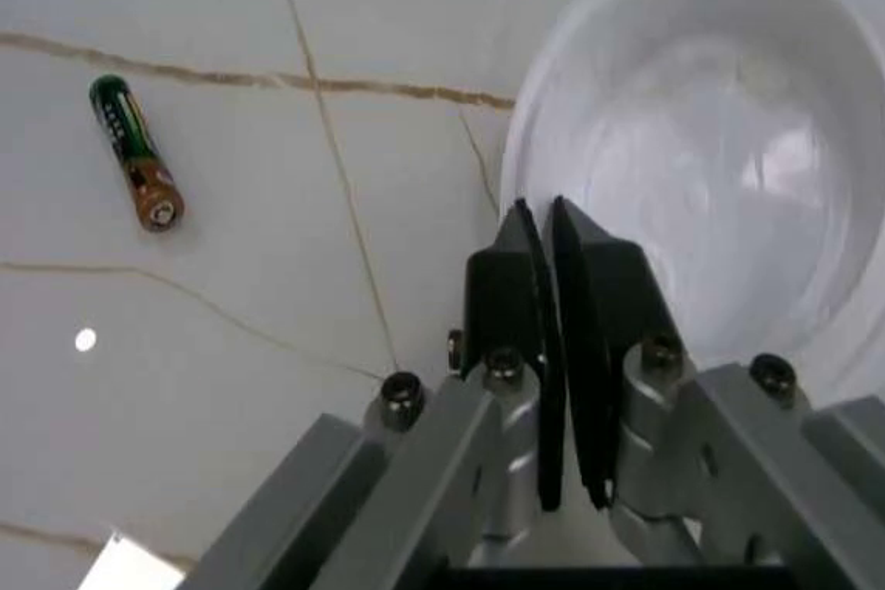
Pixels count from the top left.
Input: What depth would a depth sensor at the camera report for the small battery at (136, 152)? (in centimetres)
Output: 12.9 cm
Input: From this vantage point, how far off is the white lid at (772, 150)? (in centimetres)
Output: 14.0 cm
Input: how long is the thing, the small battery at (136, 152)
(in centimetres)
Output: 4.4 cm
